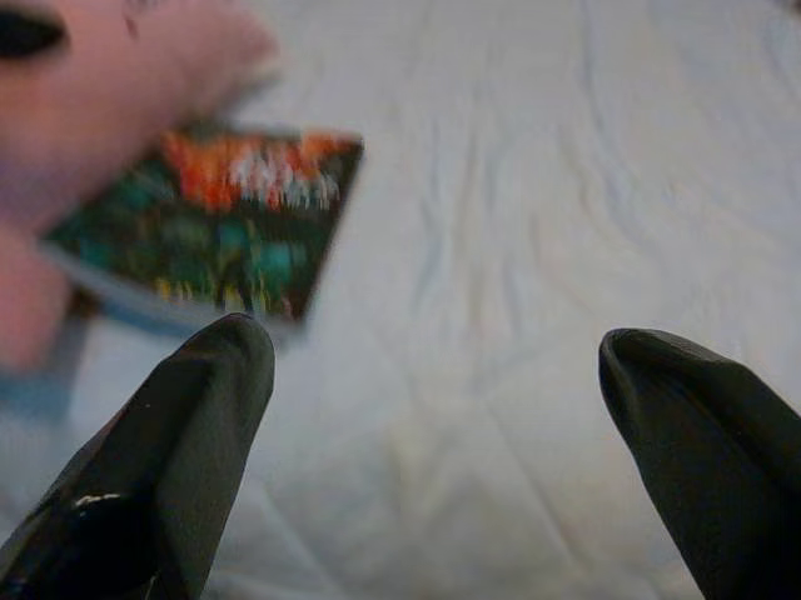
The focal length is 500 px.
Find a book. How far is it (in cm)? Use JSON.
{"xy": [213, 230], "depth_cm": 30.6}
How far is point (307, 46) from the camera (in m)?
0.536
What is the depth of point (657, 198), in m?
0.348
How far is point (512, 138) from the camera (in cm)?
40.2
